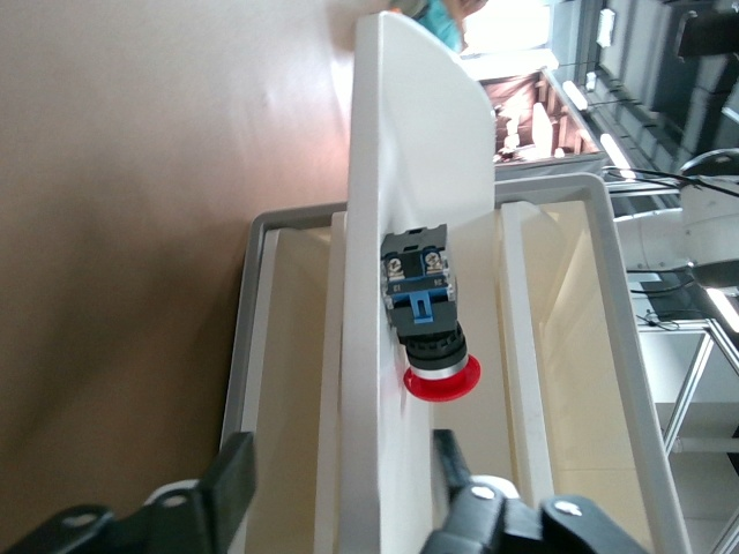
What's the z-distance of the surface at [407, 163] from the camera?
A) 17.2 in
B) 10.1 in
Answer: B)
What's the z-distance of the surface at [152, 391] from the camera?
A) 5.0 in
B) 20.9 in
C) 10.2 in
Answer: C)
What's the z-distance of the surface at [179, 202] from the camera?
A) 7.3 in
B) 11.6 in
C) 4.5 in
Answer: B)
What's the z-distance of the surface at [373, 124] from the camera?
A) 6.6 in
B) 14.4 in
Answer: A)
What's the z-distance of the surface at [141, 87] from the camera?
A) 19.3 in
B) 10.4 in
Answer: B)
